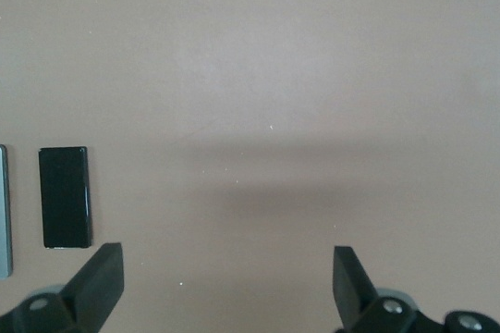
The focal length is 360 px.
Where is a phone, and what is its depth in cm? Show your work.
Location: (65, 196)
Edge pixels: (63, 147), (68, 248)
Span in pixels = √((68 - 63)² + (248 - 147)²) = 101 px
Actual span ≈ 15.6 cm
Distance = focal length · actual span / span in pixels = 360 · 15.6 / 101 = 55.6 cm
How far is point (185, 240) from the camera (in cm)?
55.1
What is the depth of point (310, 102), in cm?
53.3
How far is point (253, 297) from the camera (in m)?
0.555
